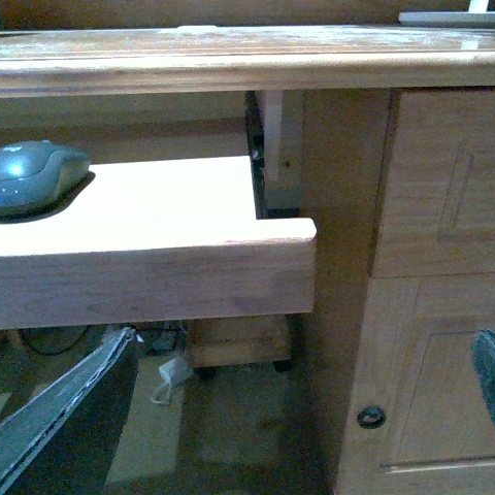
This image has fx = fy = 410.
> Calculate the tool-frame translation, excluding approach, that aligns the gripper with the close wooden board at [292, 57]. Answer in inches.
0.4 to the right, then 1.6 up
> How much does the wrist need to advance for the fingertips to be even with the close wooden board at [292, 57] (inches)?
11.0
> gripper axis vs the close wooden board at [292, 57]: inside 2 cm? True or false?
False
